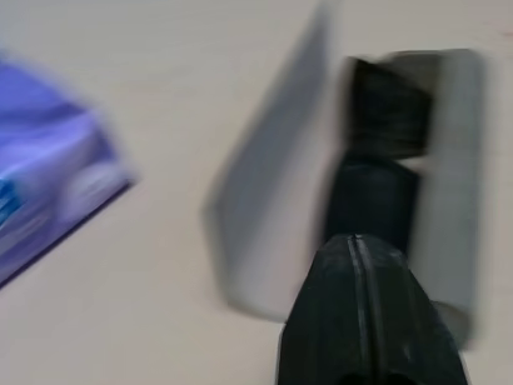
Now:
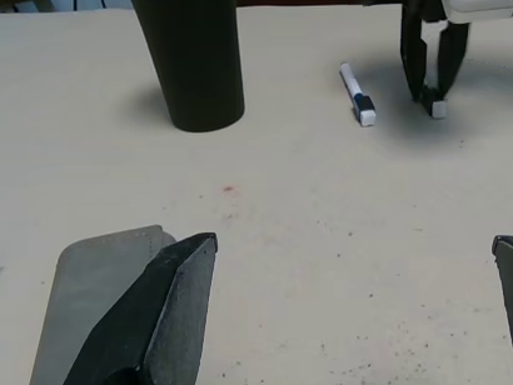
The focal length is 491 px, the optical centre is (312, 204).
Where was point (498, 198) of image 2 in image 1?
out of view
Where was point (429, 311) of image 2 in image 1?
out of view
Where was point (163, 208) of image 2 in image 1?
[439, 44]
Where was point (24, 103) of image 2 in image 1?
out of view
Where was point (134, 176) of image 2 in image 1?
[408, 15]
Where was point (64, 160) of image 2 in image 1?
out of view
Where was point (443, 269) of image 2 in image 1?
out of view
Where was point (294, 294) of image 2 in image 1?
out of view
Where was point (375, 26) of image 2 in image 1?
out of view
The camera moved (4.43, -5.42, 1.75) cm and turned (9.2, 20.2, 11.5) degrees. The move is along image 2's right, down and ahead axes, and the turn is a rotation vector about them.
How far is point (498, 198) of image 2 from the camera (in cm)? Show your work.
In image 1: out of view, so can't triangulate
Depth by eye ≈ 28.7 cm
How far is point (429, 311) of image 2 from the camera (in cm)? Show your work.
In image 1: out of view, so can't triangulate
Depth by eye ≈ 22.4 cm
